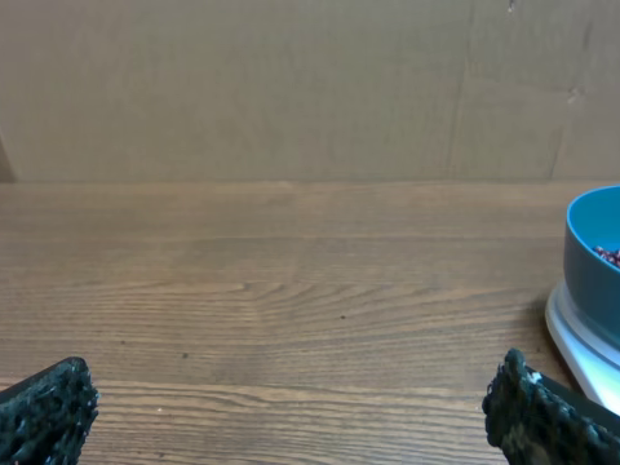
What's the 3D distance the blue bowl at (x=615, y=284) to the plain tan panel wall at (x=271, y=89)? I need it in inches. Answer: My estimate is 18.0 inches.
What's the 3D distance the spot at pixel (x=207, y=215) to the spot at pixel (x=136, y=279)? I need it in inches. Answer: My estimate is 5.7 inches.
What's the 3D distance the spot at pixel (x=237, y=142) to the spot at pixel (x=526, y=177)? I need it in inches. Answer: My estimate is 16.6 inches.
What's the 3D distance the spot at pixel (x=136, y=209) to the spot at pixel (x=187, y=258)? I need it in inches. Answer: My estimate is 6.3 inches.
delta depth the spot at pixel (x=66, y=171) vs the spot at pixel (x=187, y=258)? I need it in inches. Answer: The spot at pixel (x=66, y=171) is 7.6 inches farther back.
